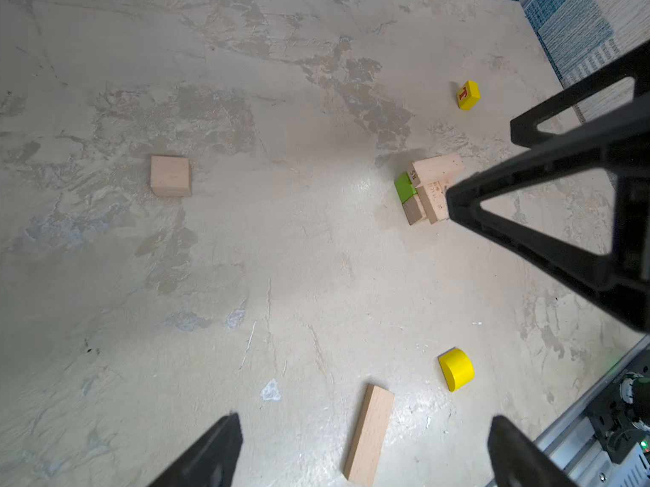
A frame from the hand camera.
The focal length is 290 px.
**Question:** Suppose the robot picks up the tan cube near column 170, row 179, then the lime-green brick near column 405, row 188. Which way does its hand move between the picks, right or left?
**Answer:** Right

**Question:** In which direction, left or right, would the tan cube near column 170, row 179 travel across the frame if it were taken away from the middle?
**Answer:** Left

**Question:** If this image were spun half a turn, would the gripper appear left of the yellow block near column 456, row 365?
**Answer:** No

